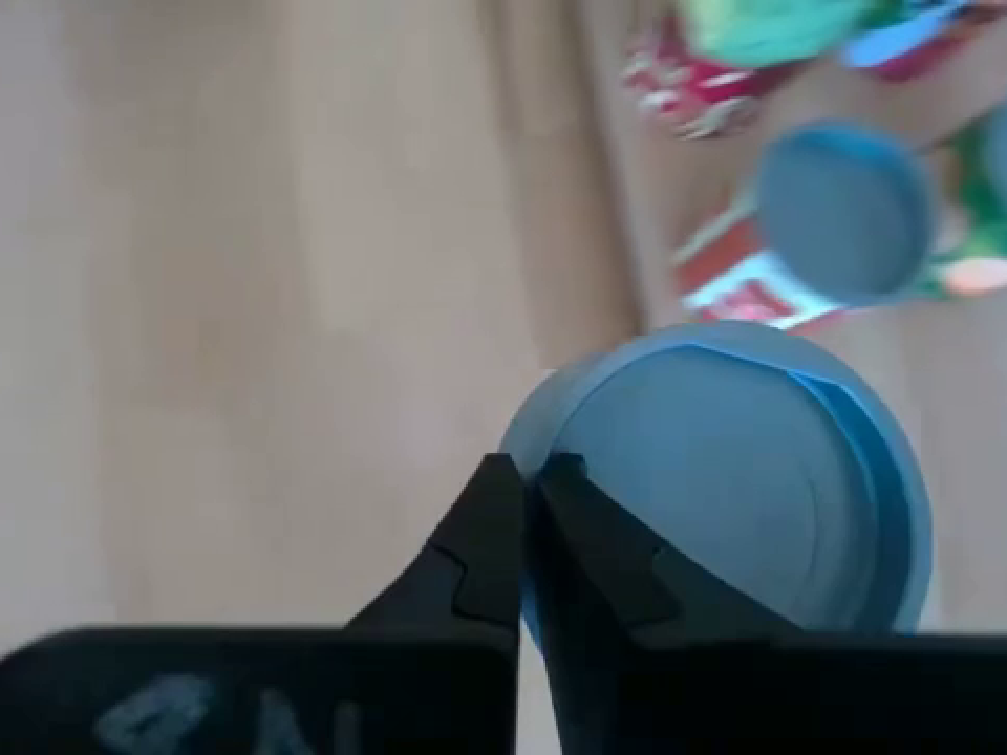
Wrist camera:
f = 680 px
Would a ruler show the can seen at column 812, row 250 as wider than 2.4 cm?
yep

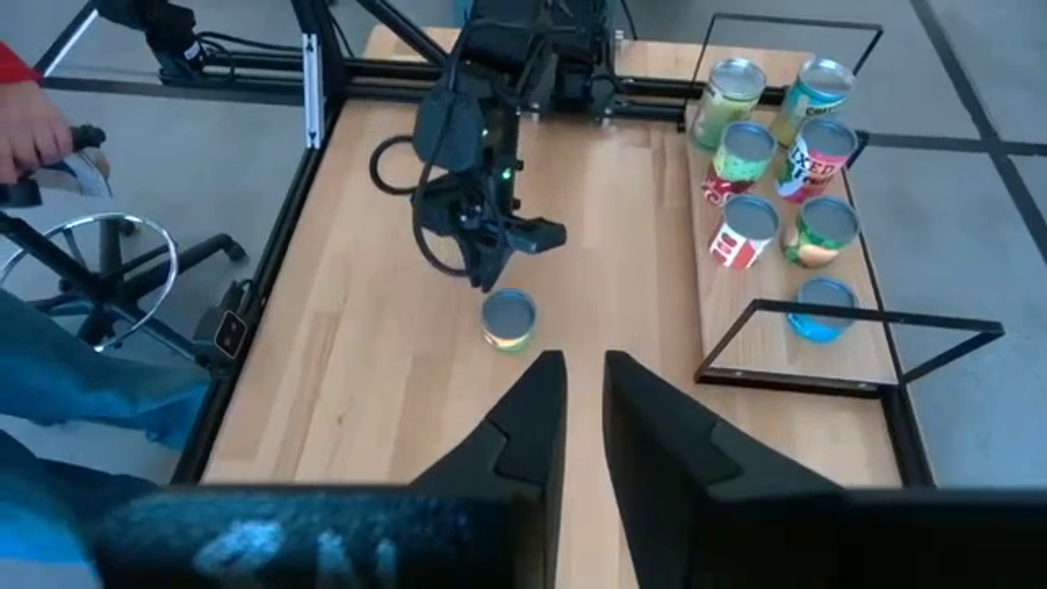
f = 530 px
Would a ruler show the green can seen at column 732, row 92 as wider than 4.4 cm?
yep

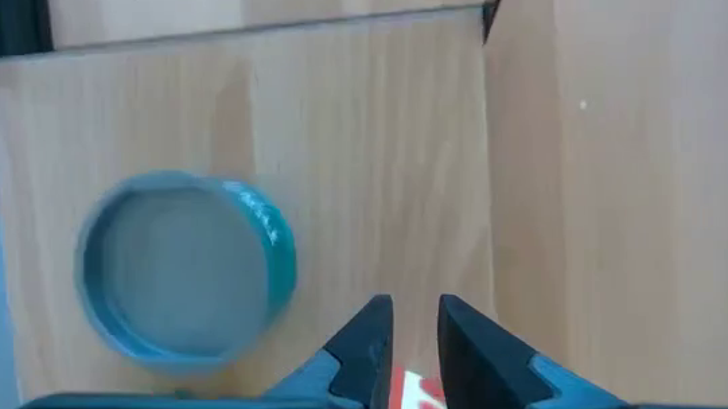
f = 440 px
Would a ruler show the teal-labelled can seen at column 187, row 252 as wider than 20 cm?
nope

